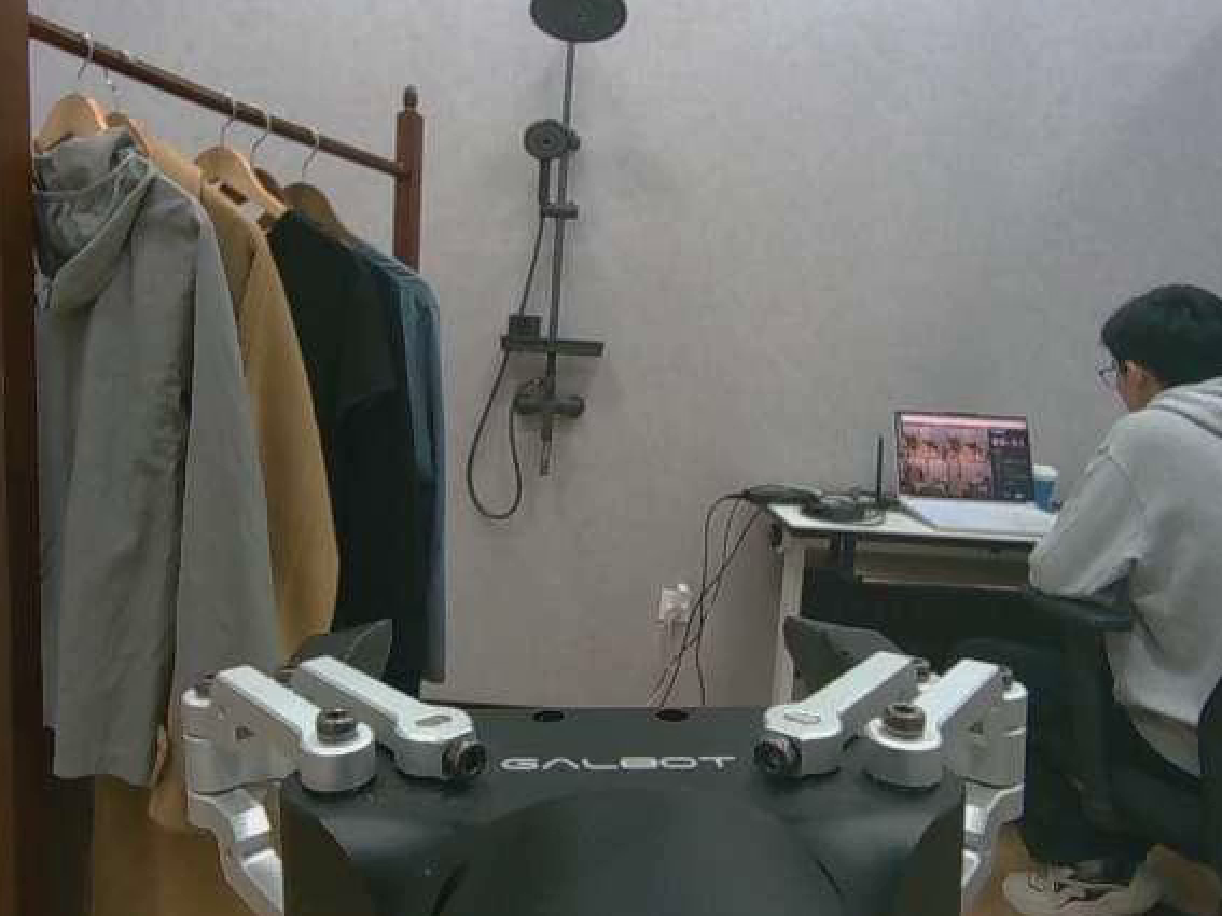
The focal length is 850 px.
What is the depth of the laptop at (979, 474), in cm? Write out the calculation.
Physical size: about 33.2 cm
Endpoints: (899, 471), (1030, 477)
Size in the image = sqrt((1030 - 899)^2 + (477 - 471)^2) = 131 px
Depth = focal length * physical size / size in the image = 850 * 33.2 / 131 = 215.4 cm
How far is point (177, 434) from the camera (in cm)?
85.7
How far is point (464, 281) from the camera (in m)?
2.335
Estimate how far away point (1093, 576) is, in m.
1.401
